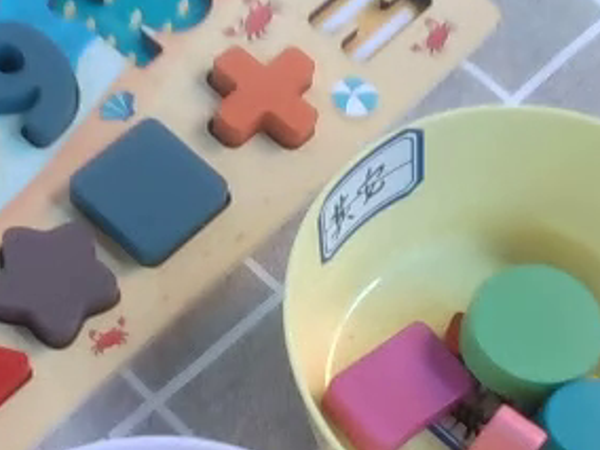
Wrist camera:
Q: Which of pixel 529,11 and pixel 134,286 is at the front, depth-wise?
A: pixel 134,286
Q: depth of pixel 590,30
A: 42.1 cm
Q: How far would I have to move to get from pixel 590,30 to pixel 134,286 in a straight line?
A: 17.3 cm
Q: Estimate the distance between the camera and pixel 115,324.
A: 33.9 cm
Q: Give the 3D distance separating pixel 75,237 and pixel 273,387.
A: 6.7 cm
Q: Estimate how far from the lens pixel 438,134 is.
A: 34.0 cm
Q: Judging from the image, how far is pixel 438,134 from pixel 529,11?
A: 10.1 cm
